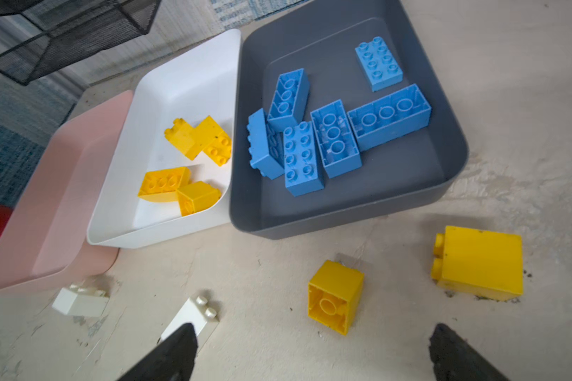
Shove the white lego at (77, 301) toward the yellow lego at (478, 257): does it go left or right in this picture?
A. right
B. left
A. right
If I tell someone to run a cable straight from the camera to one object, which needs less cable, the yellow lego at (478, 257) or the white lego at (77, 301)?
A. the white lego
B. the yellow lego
B. the yellow lego
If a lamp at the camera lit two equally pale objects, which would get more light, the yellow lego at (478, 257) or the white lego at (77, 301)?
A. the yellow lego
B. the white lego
A. the yellow lego
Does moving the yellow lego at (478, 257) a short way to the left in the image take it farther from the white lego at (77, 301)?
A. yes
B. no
B. no
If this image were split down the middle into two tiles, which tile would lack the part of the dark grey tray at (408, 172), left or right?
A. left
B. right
A. left
